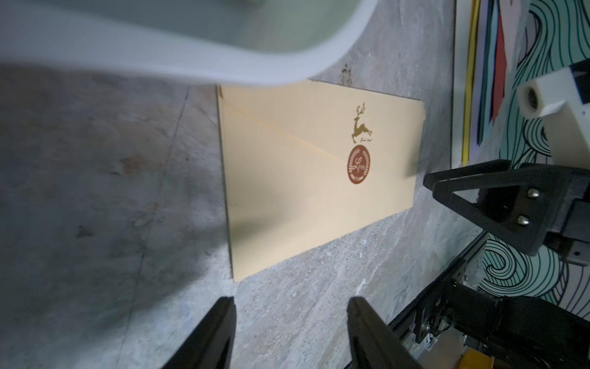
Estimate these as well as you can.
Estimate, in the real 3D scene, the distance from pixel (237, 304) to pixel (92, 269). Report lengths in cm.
7.4 cm.
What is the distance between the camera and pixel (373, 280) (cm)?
22.5 cm.
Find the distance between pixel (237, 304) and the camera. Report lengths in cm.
12.8 cm.
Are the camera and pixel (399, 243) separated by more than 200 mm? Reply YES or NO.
YES.
